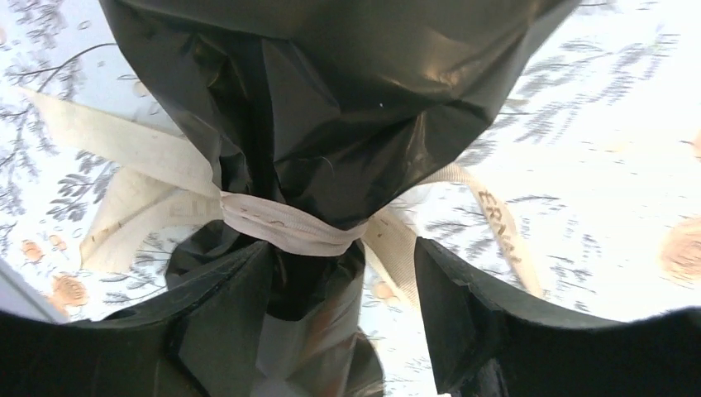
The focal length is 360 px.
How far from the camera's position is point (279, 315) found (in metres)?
0.15

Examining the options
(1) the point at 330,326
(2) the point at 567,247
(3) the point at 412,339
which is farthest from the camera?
(3) the point at 412,339

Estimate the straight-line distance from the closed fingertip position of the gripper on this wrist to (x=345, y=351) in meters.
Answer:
0.06

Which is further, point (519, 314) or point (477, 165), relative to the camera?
point (477, 165)

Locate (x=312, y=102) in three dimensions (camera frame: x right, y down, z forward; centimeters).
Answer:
(-1.2, -3.1, 11.2)

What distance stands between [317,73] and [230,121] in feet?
0.11

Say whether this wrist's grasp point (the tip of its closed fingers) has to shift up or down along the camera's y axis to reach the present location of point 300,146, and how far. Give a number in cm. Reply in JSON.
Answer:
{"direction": "up", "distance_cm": 3.8}

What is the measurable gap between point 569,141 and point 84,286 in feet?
1.07

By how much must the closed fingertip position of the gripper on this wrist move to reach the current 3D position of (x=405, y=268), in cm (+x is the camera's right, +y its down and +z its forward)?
(3.3, 1.9, 5.4)

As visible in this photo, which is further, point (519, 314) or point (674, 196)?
point (674, 196)

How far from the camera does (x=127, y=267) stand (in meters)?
0.24

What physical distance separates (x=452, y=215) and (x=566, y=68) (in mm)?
84

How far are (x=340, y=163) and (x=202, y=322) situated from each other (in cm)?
6.9

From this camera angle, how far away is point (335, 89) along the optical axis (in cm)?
10.9

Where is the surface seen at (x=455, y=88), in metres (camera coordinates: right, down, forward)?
(0.032, -0.035, 0.109)

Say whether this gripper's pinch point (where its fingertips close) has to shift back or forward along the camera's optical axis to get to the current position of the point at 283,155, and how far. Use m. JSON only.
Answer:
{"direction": "back", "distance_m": 0.026}

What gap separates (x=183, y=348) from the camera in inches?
2.58

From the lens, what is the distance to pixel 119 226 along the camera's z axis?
0.759 ft

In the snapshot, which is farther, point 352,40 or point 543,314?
point 352,40

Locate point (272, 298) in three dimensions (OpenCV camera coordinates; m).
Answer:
(-0.033, 0.040, 0.149)

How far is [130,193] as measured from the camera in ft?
0.72

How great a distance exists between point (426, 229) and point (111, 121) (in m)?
0.19

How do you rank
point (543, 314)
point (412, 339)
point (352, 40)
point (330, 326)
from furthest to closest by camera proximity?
1. point (412, 339)
2. point (330, 326)
3. point (352, 40)
4. point (543, 314)

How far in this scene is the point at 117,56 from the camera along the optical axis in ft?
0.62

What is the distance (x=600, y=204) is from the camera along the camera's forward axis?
17.1cm

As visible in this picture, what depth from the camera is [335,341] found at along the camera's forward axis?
0.533ft

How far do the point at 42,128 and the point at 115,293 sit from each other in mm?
119
